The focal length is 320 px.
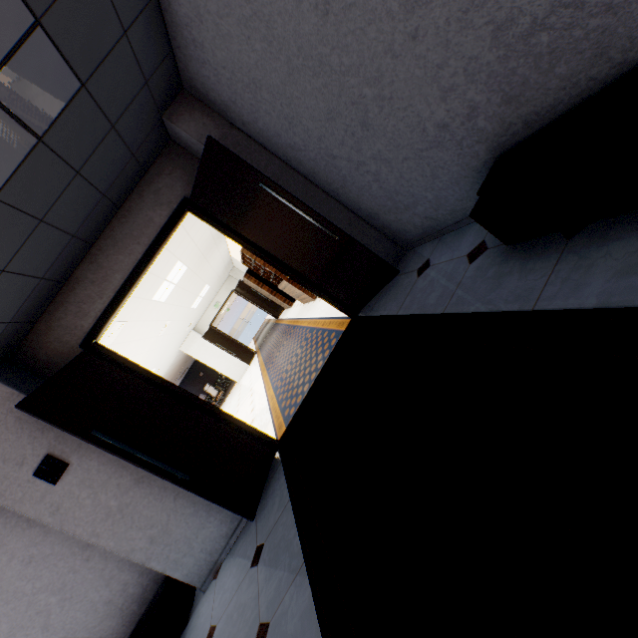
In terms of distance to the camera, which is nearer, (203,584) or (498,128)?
(498,128)

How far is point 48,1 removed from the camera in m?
1.77

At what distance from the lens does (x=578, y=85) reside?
4.85ft

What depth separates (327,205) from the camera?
3.69 meters

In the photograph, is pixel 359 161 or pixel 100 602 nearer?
pixel 359 161

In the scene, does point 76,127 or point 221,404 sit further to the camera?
point 221,404

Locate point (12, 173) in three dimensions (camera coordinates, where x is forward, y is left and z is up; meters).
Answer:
(2.17, 2.09, 0.99)

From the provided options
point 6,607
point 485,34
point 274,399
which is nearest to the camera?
point 485,34

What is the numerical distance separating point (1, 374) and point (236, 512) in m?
2.67

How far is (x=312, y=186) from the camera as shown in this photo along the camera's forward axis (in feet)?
12.0

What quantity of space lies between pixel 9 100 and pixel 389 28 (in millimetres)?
2227

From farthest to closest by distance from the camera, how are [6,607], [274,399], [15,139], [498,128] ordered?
[274,399]
[6,607]
[15,139]
[498,128]

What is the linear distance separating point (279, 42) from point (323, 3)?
51 cm

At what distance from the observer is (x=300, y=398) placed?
4.29 m

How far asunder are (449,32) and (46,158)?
276 centimetres

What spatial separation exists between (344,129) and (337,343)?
2.47 meters

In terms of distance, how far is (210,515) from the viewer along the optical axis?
3402mm

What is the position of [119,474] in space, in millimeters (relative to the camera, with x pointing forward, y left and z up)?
(3215, 2014, -1562)

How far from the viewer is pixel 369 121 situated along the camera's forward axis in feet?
7.77

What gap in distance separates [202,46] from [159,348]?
8.99 meters

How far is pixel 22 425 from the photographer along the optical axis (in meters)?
3.04

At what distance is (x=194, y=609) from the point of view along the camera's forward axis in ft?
11.0

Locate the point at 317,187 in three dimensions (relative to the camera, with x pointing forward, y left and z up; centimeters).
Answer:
(366, 2, 150)
